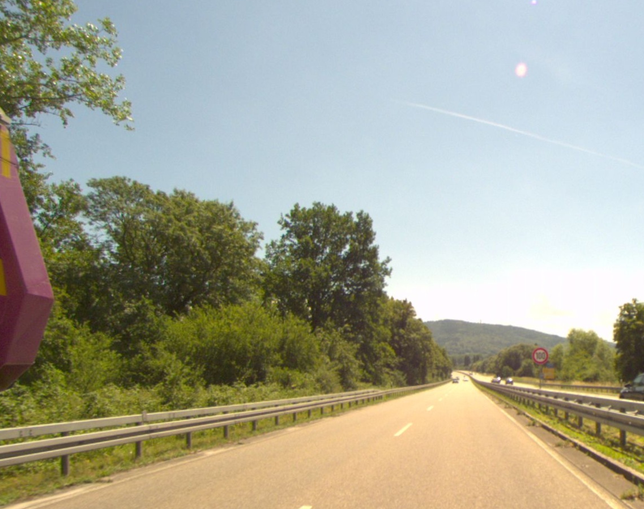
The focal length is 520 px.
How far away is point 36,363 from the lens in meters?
3.79

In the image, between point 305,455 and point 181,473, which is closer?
point 181,473

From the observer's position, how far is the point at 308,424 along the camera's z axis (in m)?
19.8

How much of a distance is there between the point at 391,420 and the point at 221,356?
15.2 metres

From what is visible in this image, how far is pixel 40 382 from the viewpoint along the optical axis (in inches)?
152

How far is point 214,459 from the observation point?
11778 mm

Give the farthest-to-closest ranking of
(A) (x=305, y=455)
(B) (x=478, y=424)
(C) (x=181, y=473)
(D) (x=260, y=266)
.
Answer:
(D) (x=260, y=266)
(B) (x=478, y=424)
(A) (x=305, y=455)
(C) (x=181, y=473)

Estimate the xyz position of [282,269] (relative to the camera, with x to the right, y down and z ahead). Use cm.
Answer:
(-359, 181, 5840)

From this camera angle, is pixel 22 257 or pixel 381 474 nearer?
pixel 22 257

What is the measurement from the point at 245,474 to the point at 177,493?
1546mm

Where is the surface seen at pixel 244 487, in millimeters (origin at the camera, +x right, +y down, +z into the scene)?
(-1232, 3671, 8219)

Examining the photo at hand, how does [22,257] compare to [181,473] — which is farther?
[181,473]

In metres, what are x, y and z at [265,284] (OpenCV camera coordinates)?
(-5.83, 3.70, 63.58)

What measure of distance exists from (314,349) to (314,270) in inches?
919

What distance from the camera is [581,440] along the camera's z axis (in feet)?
35.6

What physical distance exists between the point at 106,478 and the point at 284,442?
5.39 metres

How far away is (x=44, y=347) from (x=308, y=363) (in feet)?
107

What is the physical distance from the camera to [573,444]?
9.88 metres

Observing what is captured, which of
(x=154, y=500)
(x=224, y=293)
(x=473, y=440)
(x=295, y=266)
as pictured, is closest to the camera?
(x=154, y=500)

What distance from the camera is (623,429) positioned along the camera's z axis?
25.3 ft

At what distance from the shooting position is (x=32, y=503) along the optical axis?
319 inches

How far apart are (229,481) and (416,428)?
861cm

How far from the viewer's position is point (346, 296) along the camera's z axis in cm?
6012
